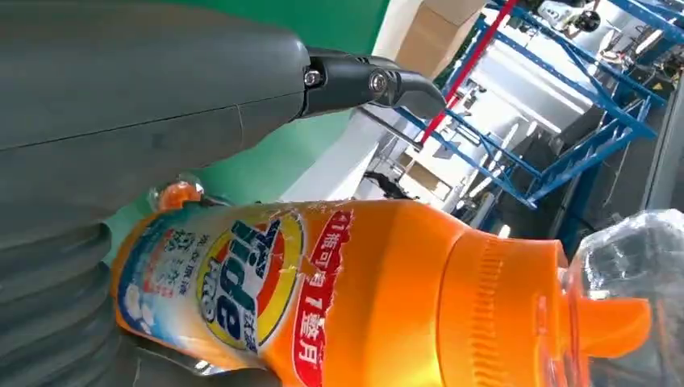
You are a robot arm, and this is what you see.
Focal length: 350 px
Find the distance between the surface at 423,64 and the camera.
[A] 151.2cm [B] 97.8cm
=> B
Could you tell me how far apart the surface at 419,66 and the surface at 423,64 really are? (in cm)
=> 1.6cm
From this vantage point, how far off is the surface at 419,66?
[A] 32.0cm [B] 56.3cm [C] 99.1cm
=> C
